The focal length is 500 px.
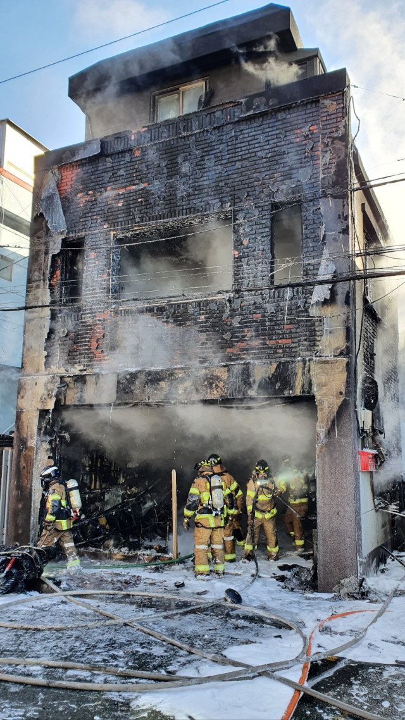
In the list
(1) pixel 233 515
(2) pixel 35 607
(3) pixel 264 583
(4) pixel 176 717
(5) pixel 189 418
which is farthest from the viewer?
(5) pixel 189 418

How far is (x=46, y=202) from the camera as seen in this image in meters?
10.6

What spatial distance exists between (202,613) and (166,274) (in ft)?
25.7

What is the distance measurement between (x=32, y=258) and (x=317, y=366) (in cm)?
653

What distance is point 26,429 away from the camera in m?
9.98

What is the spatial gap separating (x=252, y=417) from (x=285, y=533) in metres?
3.40

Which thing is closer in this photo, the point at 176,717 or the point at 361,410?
the point at 176,717

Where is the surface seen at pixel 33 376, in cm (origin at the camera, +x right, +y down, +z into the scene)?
(-342, 33, 1008)

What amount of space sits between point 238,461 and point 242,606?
6.18m

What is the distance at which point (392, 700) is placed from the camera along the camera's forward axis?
4027mm

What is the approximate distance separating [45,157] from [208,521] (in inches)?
328

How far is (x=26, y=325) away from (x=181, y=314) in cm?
359

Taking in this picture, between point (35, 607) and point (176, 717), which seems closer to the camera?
point (176, 717)

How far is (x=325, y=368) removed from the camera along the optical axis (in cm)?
767

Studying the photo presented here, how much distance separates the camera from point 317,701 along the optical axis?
3992 mm

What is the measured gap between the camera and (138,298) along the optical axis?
30.6 feet

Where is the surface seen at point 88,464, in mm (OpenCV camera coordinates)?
(-2520, 2310, 10992)

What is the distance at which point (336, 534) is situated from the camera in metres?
7.24

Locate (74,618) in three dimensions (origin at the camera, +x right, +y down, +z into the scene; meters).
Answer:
(-1.56, 3.17, 6.10)

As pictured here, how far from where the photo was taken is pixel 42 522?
8688 millimetres

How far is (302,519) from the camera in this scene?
10.3m

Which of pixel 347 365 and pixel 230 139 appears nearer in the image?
pixel 347 365

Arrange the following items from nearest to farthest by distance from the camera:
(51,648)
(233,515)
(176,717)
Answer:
(176,717) < (51,648) < (233,515)
